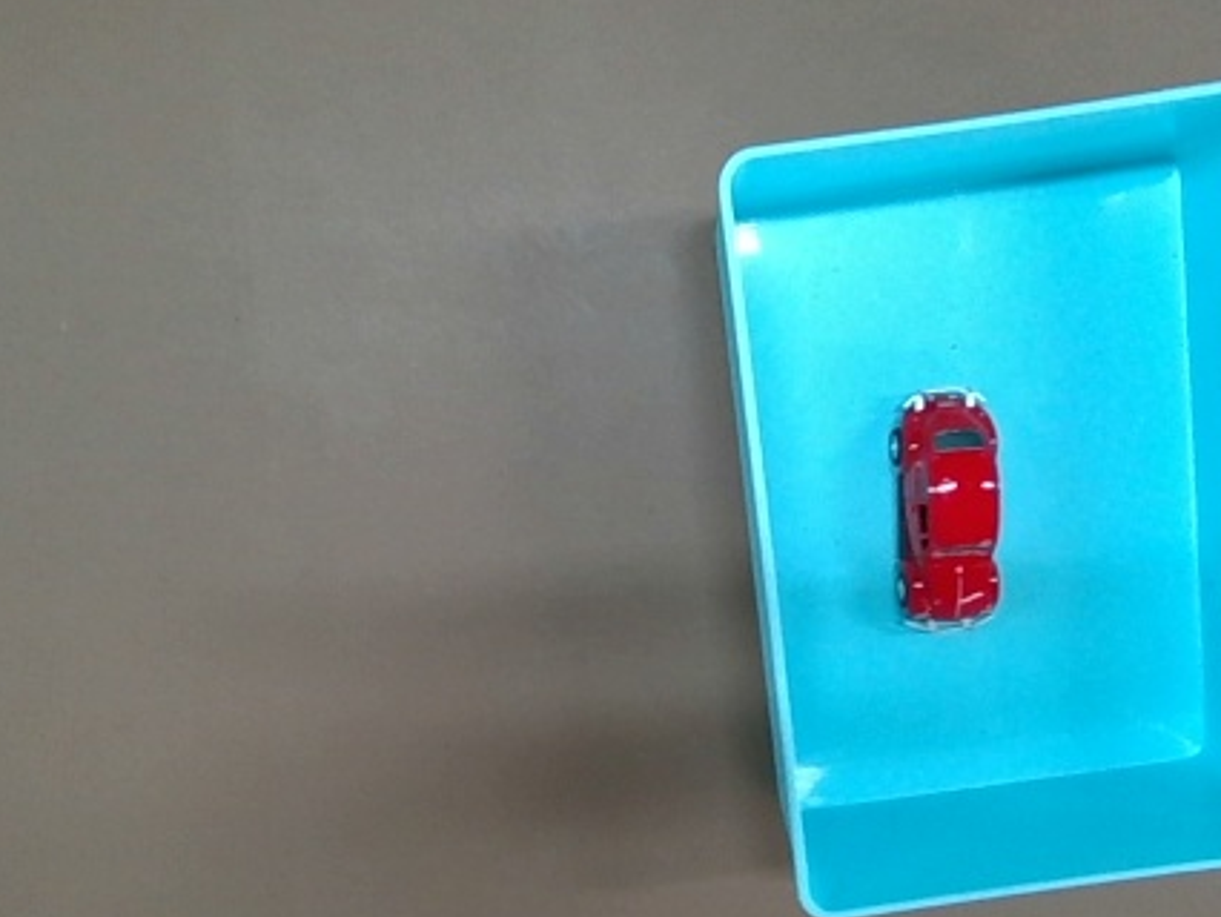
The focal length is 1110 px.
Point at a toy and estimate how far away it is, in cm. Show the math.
Position in the image: (950, 505)
Edges: (946, 394), (956, 623)
Size in the image = sqrt((956 - 946)**2 + (623 - 394)**2) = 229 px
Actual size ~ 10.7 cm
Depth = focal length * actual size / size in the image = 1110 * 10.7 / 229 = 51.9 cm
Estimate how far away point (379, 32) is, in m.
0.505
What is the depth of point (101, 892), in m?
0.576
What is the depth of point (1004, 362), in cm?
53.1
